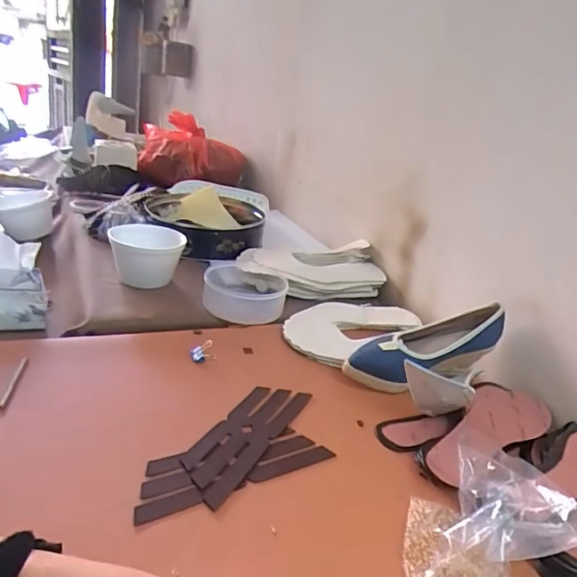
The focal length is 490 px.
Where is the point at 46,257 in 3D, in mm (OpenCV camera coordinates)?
(-529, -67, 1081)

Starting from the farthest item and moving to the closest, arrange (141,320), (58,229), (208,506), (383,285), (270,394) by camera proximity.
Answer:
(58,229) → (383,285) → (141,320) → (270,394) → (208,506)

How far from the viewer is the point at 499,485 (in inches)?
17.94

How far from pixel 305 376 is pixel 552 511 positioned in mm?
343

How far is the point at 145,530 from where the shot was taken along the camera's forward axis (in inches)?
17.18

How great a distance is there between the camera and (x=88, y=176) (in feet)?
4.26

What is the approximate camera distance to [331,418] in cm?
61.4

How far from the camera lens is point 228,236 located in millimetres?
969

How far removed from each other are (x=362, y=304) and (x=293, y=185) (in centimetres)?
67.8

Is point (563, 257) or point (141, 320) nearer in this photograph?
point (563, 257)

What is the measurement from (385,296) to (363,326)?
0.407 ft

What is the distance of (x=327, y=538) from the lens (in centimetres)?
45.5

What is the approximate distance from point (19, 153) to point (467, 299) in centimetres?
161.2

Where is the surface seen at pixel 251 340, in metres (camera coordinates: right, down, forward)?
(-0.057, 0.080, 0.757)

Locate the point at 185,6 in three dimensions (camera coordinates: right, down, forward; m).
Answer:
(-0.421, -1.154, 2.025)

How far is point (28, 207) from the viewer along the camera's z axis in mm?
1023

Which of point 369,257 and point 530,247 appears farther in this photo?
point 369,257

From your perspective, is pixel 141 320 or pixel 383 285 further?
pixel 383 285

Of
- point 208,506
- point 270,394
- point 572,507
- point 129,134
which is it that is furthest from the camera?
point 129,134

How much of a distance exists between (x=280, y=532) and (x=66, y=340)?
0.40 metres

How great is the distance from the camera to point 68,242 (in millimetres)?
1035

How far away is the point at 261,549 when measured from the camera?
0.44 m

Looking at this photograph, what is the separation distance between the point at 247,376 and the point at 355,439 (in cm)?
16.5
